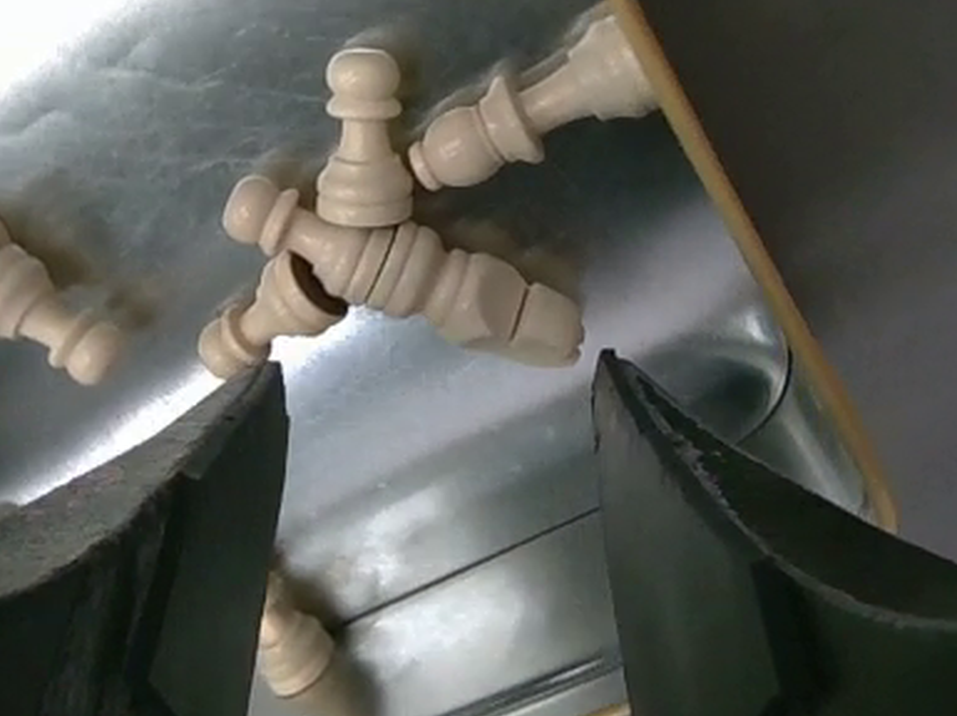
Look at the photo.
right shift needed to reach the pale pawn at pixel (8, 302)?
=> no
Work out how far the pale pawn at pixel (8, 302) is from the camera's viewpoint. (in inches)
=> 6.5
